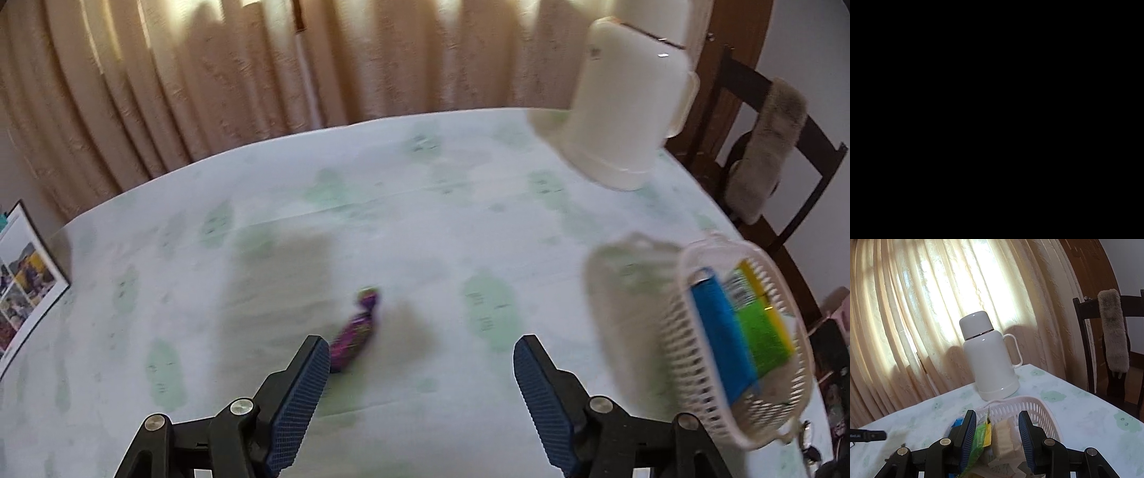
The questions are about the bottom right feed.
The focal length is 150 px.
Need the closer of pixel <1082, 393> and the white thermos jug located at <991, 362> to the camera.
pixel <1082, 393>

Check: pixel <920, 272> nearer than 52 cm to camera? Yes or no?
no

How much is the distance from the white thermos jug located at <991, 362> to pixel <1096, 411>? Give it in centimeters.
approx. 28.0 cm

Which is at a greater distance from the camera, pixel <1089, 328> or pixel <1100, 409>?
pixel <1089, 328>

